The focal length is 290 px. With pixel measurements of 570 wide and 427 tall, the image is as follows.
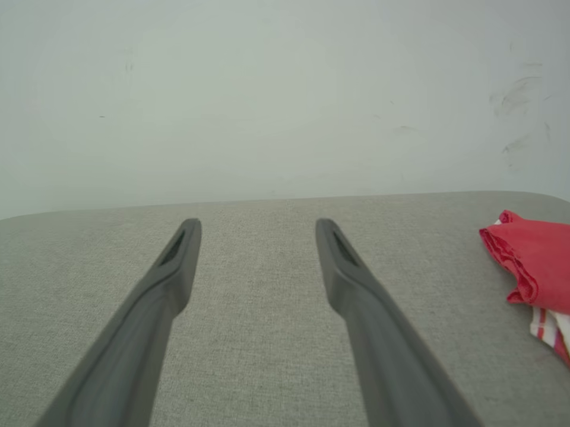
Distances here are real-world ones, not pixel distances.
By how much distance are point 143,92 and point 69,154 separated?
28.6 cm

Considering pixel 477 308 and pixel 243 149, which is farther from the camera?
pixel 243 149

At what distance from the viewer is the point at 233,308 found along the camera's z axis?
27.1cm

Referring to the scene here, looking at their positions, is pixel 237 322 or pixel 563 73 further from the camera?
pixel 563 73

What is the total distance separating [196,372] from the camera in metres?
0.219

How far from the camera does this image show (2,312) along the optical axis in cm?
28.3

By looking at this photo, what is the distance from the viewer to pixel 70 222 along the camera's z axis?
19.37 inches

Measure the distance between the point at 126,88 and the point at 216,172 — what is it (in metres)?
0.270

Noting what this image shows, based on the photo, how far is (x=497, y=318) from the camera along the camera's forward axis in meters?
0.248

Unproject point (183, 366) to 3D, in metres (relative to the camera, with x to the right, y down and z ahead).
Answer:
(-0.080, 0.122, 0.223)

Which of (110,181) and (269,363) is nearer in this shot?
(269,363)

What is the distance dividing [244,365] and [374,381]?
0.611 feet

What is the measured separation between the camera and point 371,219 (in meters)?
0.401

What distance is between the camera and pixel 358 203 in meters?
0.457

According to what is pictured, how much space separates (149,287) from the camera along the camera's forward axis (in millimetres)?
75

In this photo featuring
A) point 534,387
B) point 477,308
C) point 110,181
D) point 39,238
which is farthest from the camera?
point 110,181

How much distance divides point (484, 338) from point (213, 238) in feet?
0.976

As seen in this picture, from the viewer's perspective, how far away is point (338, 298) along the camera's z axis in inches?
3.35

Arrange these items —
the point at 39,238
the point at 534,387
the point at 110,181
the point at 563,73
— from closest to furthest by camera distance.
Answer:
the point at 534,387 < the point at 39,238 < the point at 563,73 < the point at 110,181

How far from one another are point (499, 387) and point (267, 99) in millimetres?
553

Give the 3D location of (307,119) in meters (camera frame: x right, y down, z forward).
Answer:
(0.044, -0.195, 0.601)

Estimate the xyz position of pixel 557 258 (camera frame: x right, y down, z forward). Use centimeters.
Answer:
(22.8, 3.8, 25.7)

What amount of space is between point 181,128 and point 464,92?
0.568m
